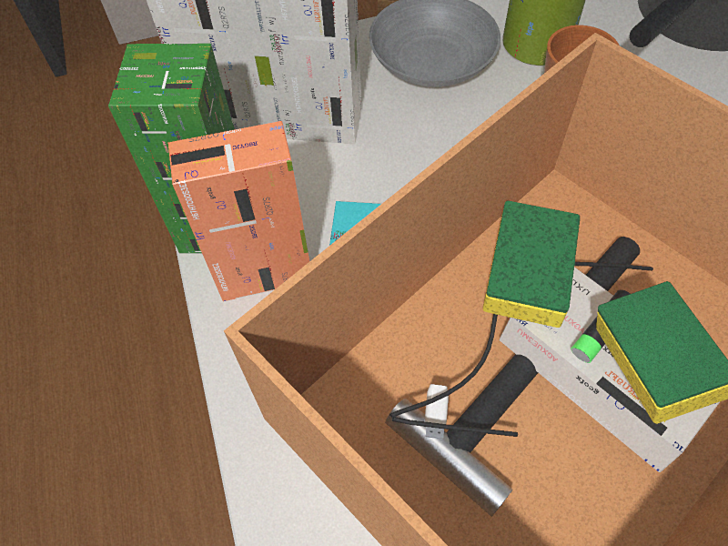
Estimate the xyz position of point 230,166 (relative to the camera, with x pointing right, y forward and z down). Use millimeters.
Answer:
(-98, 489, -78)

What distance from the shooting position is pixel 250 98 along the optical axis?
2.272 feet

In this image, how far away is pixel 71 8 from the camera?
230.0 cm

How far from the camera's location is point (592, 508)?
1.717 feet

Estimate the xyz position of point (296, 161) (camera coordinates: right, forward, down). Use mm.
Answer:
(-74, 722, -121)

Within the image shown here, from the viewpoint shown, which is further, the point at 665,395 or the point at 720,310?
the point at 720,310

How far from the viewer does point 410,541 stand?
398 millimetres

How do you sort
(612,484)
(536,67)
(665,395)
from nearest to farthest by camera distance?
(665,395) < (612,484) < (536,67)

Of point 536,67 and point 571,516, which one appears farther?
point 536,67

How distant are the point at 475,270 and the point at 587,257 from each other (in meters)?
0.11

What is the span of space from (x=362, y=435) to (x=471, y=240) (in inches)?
8.70

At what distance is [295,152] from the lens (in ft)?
2.39

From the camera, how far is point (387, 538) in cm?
46.5

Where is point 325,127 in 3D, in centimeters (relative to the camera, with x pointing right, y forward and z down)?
(-4.2, 71.5, -15.6)

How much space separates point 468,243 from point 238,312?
231mm

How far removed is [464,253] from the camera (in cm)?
65.1

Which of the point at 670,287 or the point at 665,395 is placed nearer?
the point at 665,395

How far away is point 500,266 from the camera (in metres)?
0.54

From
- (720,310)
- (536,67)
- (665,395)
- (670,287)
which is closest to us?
(665,395)

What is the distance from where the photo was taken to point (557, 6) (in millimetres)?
714

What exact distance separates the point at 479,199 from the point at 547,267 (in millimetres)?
94

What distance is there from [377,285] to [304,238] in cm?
8.0

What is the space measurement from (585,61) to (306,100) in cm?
27.4
